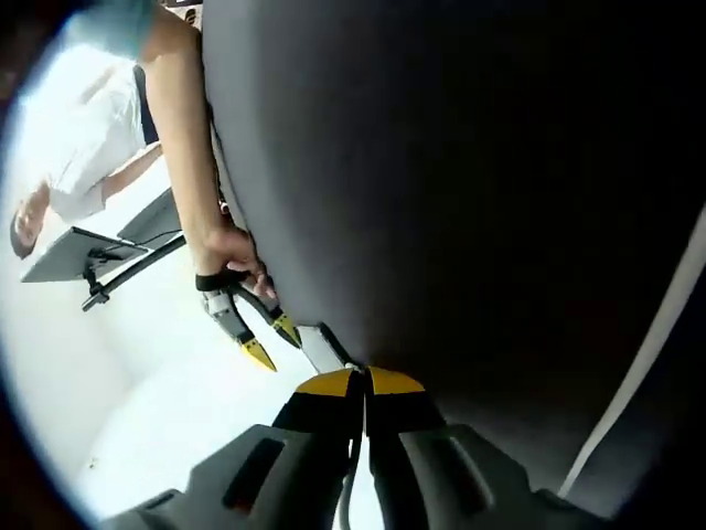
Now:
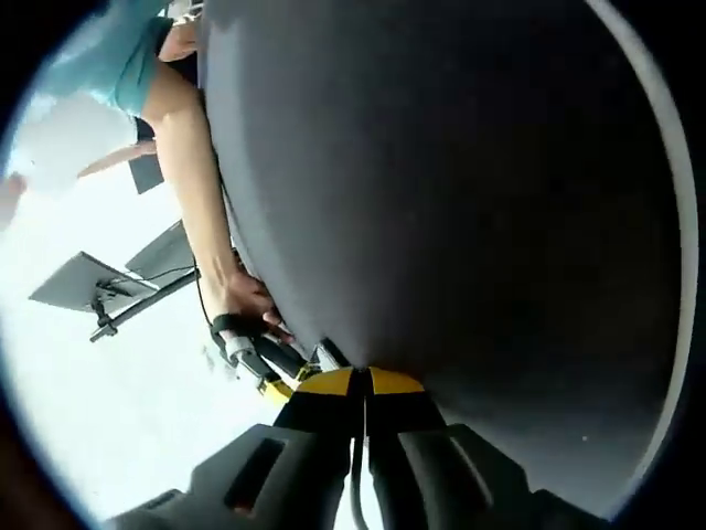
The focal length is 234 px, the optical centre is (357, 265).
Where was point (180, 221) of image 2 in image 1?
[174, 185]
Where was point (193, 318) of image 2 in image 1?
[185, 281]
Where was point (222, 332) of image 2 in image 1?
moved
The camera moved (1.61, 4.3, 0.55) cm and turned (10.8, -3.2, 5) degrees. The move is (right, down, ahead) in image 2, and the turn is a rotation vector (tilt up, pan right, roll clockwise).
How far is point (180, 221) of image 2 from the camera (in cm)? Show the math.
Match in image 1: (174, 185)
Lens distortion: too large to triangulate
Estimated depth: about 50.0 cm
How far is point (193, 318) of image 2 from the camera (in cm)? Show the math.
Match in image 1: (185, 281)
Lens distortion: too large to triangulate
Estimated depth: about 59.0 cm
